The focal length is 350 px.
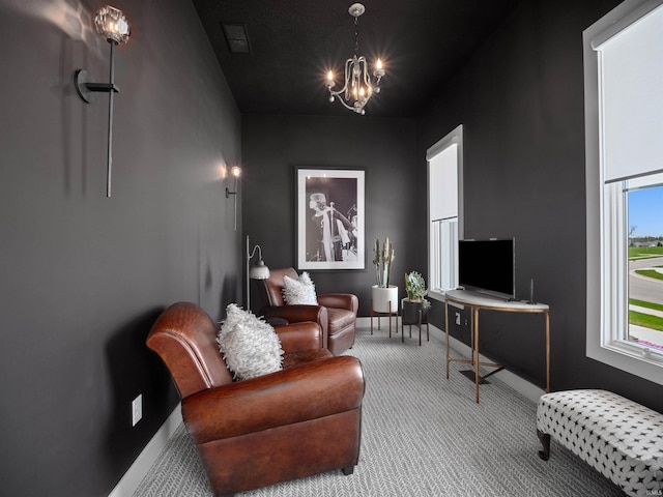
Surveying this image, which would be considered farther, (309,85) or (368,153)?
(368,153)

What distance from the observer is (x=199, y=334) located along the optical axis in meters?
1.67

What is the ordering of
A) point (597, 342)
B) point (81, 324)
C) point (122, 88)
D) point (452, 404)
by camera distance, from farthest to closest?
1. point (452, 404)
2. point (597, 342)
3. point (122, 88)
4. point (81, 324)

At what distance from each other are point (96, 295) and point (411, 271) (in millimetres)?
4331

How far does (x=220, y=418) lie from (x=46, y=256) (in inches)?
35.4

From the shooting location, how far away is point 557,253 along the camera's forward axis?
245cm

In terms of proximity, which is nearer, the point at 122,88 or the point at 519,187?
the point at 122,88

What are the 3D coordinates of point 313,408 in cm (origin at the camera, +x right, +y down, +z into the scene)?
(-8, 73, 158)

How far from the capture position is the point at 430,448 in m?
2.08

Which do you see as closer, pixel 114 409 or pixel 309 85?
pixel 114 409

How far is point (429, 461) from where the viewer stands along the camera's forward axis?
6.41 ft

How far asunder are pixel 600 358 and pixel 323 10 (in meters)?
3.16

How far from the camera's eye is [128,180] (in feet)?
5.71

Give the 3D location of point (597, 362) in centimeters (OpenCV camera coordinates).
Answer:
(163, 70, 214)

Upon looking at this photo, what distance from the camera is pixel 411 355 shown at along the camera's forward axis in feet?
12.6

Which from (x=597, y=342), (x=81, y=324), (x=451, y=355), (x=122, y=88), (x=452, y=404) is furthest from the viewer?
(x=451, y=355)

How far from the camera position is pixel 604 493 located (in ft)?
5.51

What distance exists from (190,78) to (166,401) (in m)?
2.33

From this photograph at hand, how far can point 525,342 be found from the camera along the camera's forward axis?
279 cm

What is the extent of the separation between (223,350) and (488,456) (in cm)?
160

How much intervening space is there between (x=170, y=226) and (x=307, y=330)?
46.8 inches

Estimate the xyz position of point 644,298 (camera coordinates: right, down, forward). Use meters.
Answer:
(1.76, 0.28, 1.96)

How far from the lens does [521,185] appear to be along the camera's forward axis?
113 inches
